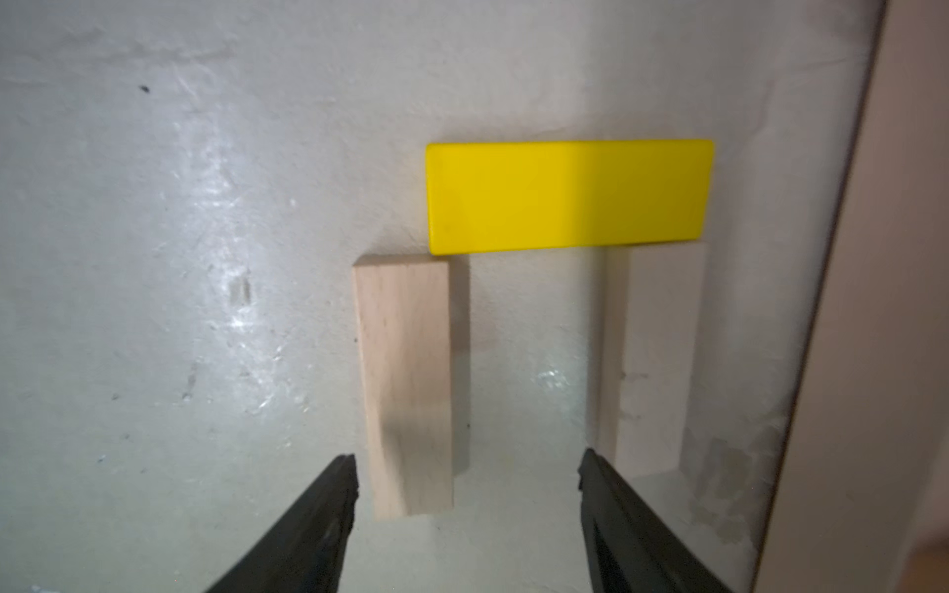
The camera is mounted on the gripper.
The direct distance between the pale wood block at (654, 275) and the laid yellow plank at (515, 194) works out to 2.2 inches.
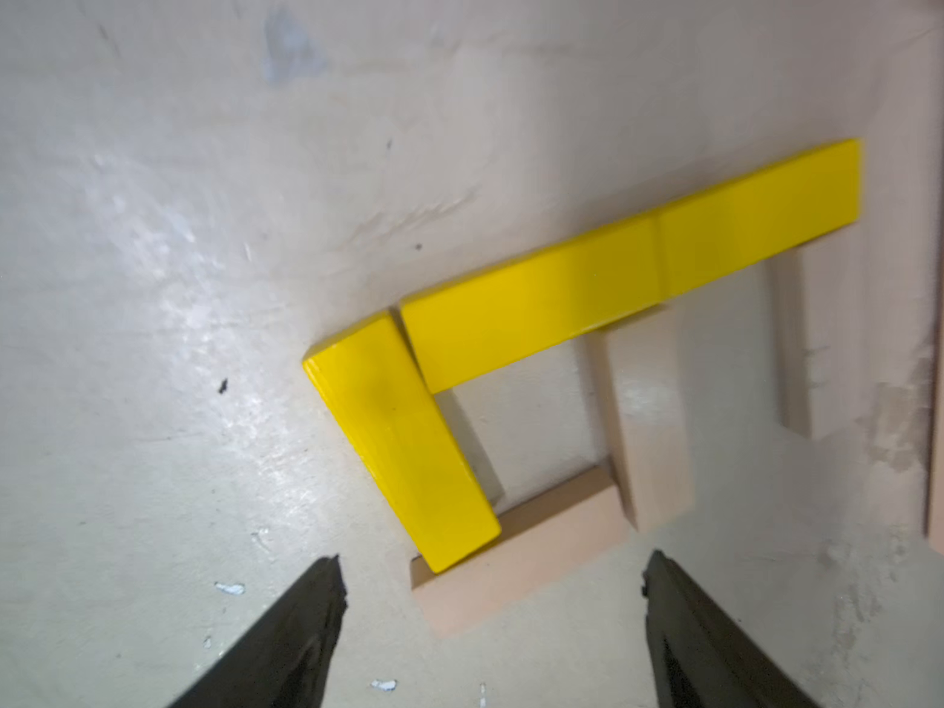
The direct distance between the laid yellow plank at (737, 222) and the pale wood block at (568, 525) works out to 5.0 inches.
